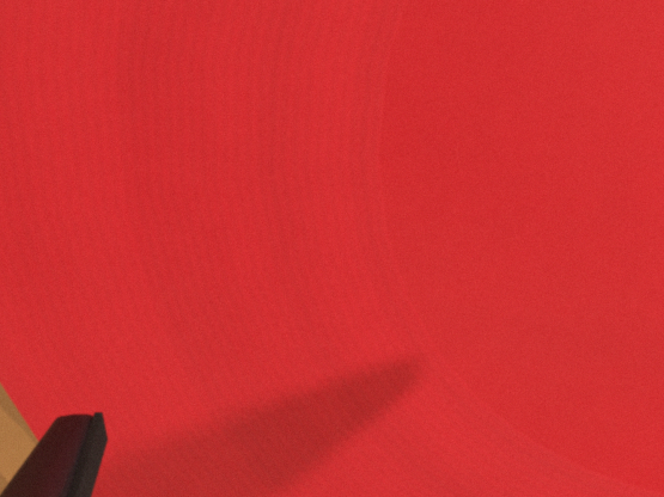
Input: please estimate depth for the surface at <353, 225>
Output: The surface at <353, 225> lies at roughly 11.7 cm from the camera.
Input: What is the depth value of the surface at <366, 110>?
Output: Seen from the camera, the surface at <366, 110> lies at a depth of 10.9 cm.
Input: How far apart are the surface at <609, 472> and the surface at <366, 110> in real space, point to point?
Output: Measured point to point, the surface at <609, 472> and the surface at <366, 110> are 7.2 cm apart.
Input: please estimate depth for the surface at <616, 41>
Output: In this image, the depth of the surface at <616, 41> is roughly 10.5 cm.
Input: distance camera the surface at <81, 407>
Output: The surface at <81, 407> has a depth from the camera of 11.6 cm.
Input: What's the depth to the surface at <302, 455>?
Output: The camera is separated from the surface at <302, 455> by 13.0 cm.
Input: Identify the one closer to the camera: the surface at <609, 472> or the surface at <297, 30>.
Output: Of the surface at <297, 30> and the surface at <609, 472>, the one nearer the lens is the surface at <297, 30>.
